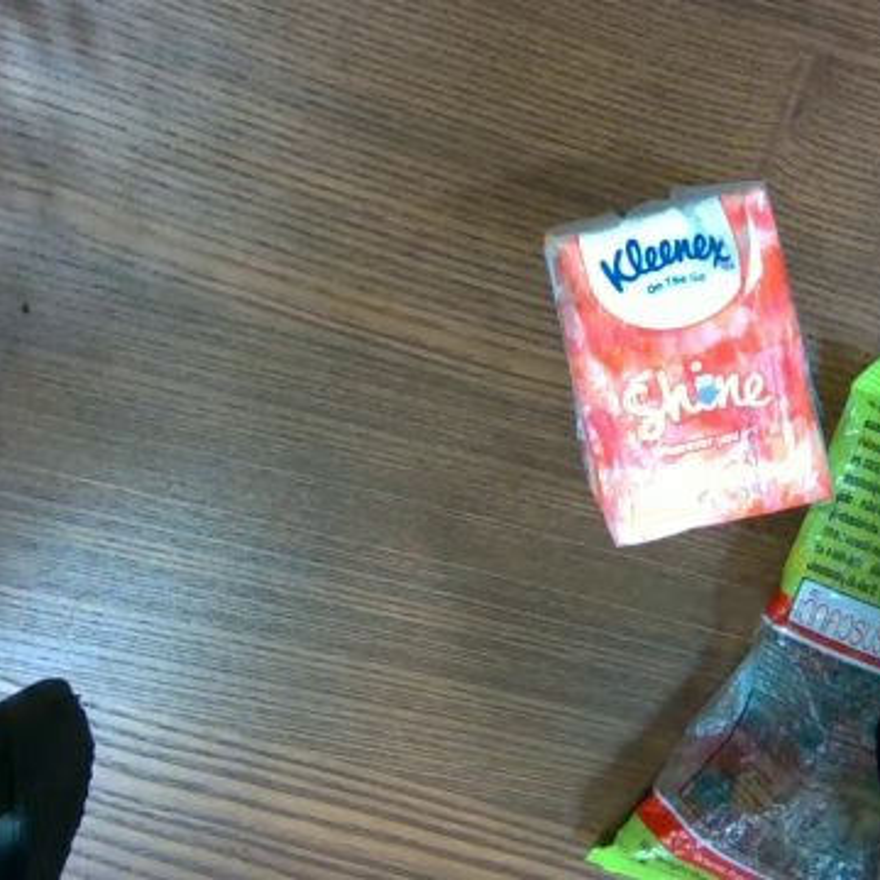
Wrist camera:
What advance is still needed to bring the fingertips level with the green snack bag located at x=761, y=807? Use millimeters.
79 millimeters
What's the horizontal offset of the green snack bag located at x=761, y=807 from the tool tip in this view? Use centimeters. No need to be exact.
Right 7 centimeters
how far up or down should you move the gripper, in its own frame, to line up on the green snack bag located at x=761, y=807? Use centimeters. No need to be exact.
Down 11 centimeters
